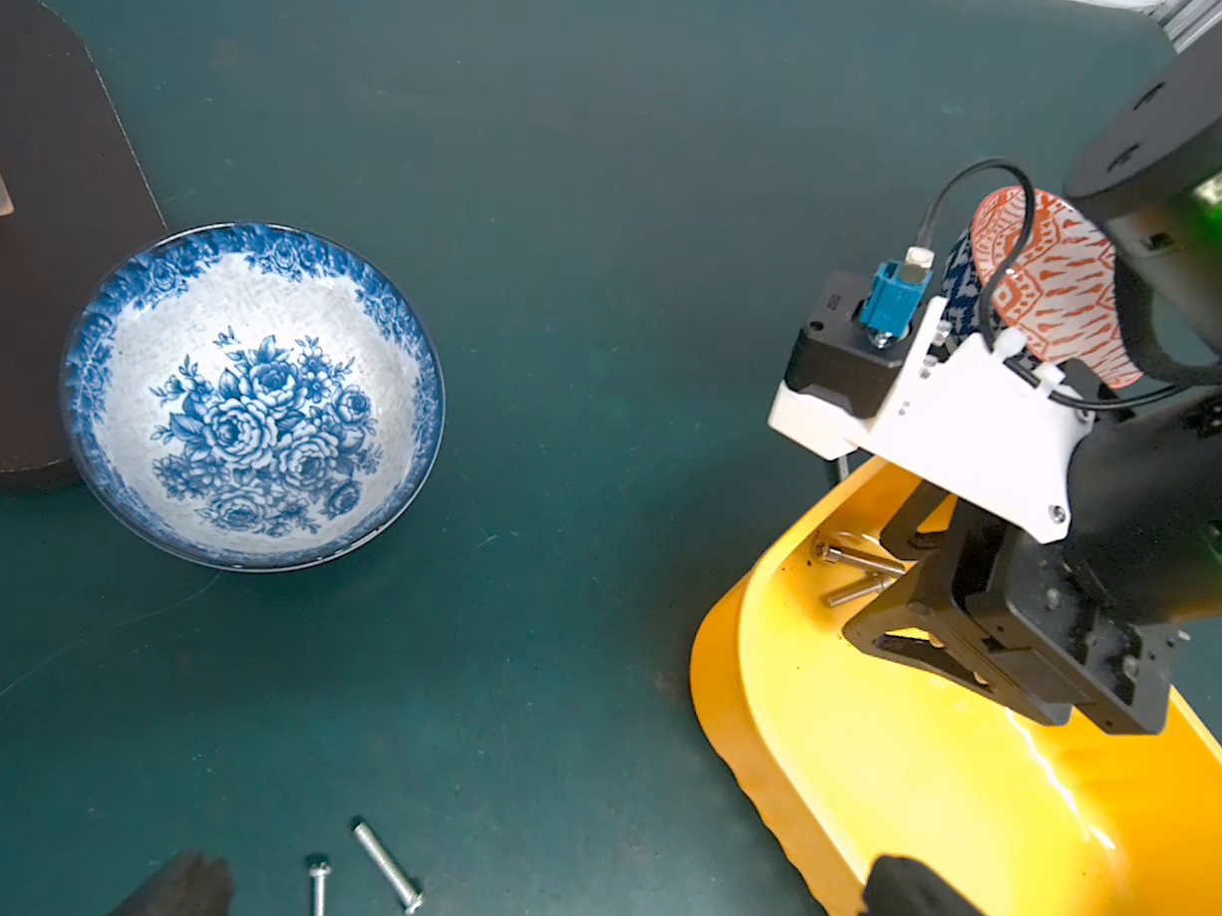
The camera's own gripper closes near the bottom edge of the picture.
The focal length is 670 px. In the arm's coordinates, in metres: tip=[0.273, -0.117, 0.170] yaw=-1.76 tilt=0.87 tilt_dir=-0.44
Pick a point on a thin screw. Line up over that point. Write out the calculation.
Thin screw: at (402, 882)
Going straight down, the gripper lands at: (427, 834)
Error right in the image ≈ -0.009 m
Error up in the image ≈ -0.014 m
Image right, in the arm's axes = (cos(yaw), sin(yaw)) = (cos(-1.76), sin(-1.76)) = (-0.188, -0.982)
Image up, in the arm's axes = (-sin(yaw), cos(yaw)) = (0.982, -0.188)
Move = error right × image right + error up × image up = -0.009 × (-0.188, -0.982) + (-0.014) × (0.982, -0.188) = (-0.012, 0.011) m
Goal = tip + move = (0.273, -0.117) + (-0.012, 0.011) = (0.261, -0.106) m
Length of the move = √((-0.012)² + 0.011²) = 0.016 m
Lined up before the move (within 0.02 m)? 0.016 < 0.02, so yes
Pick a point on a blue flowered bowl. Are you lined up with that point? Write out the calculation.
Blue flowered bowl: at (249, 372)
Going straight down, the gripper lands at: (427, 834)
Error right in the image ≈ -0.079 m
Error up in the image ≈ 0.155 m
Image right, in the arm's axes = (cos(yaw), sin(yaw)) = (cos(-1.76), sin(-1.76)) = (-0.188, -0.982)
Image up, in the arm's axes = (-sin(yaw), cos(yaw)) = (0.982, -0.188)
Move = error right × image right + error up × image up = -0.079 × (-0.188, -0.982) + 0.155 × (0.982, -0.188) = (0.167, 0.048) m
Goal = tip + move = (0.273, -0.117) + (0.167, 0.048) = (0.440, -0.069) m
Length of the move = √(0.167² + 0.048²) = 0.174 m
Lined up (within 0.02 m)? 0.174 ≥ 0.02, so no
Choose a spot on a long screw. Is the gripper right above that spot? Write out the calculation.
Long screw: at (322, 866)
Going straight down, the gripper lands at: (427, 834)
Error right in the image ≈ -0.035 m
Error up in the image ≈ -0.009 m
Image right, in the arm's axes = (cos(yaw), sin(yaw)) = (cos(-1.76), sin(-1.76)) = (-0.188, -0.982)
Image up, in the arm's axes = (-sin(yaw), cos(yaw)) = (0.982, -0.188)
Move = error right × image right + error up × image up = -0.035 × (-0.188, -0.982) + (-0.009) × (0.982, -0.188) = (-0.002, 0.036) m
Goal = tip + move = (0.273, -0.117) + (-0.002, 0.036) = (0.271, -0.081) m
Length of the move = √((-0.002)² + 0.036²) = 0.036 m
Lined up (within 0.02 m)? 0.036 ≥ 0.02, so no
